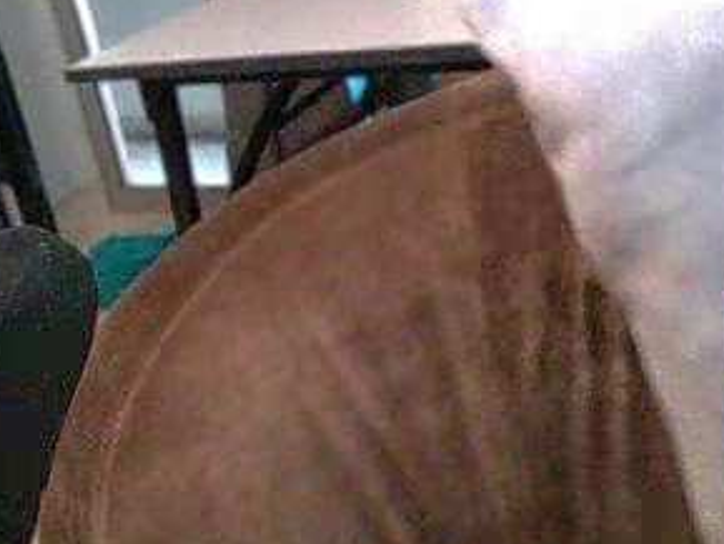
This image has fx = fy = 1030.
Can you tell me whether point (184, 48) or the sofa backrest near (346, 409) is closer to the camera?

The sofa backrest near (346, 409).

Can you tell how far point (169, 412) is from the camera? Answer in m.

0.652 m.

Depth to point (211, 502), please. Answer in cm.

65.4 cm.

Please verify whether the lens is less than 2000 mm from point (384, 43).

Yes.

